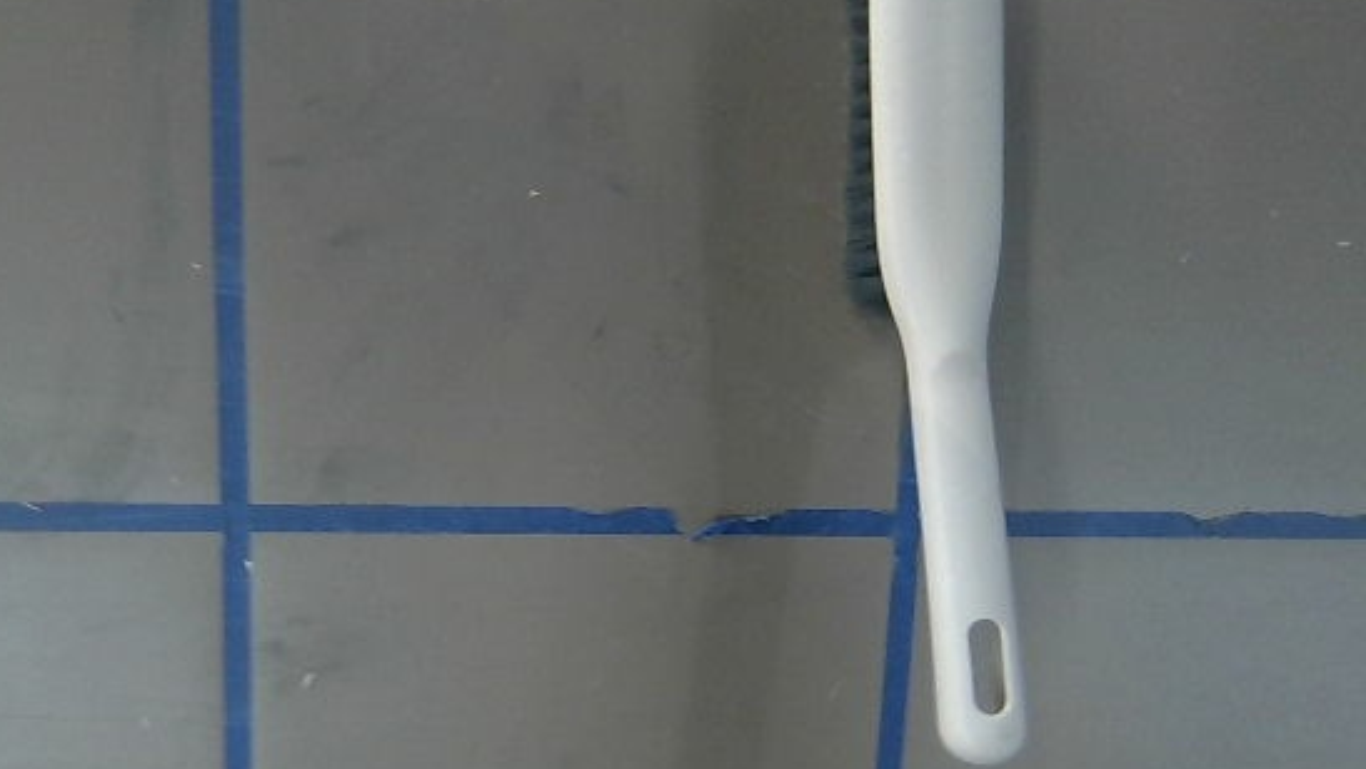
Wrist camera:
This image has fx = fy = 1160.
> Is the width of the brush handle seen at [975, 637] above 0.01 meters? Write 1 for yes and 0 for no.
1
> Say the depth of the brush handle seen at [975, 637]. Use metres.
0.360 meters
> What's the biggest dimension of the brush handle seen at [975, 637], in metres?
0.128 meters
